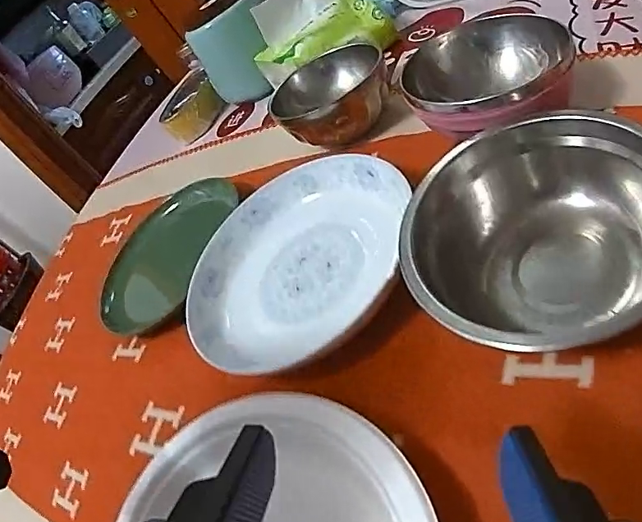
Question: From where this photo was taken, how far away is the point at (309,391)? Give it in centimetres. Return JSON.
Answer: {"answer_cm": 29.0}

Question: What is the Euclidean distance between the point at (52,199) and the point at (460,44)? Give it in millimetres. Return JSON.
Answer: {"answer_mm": 1564}

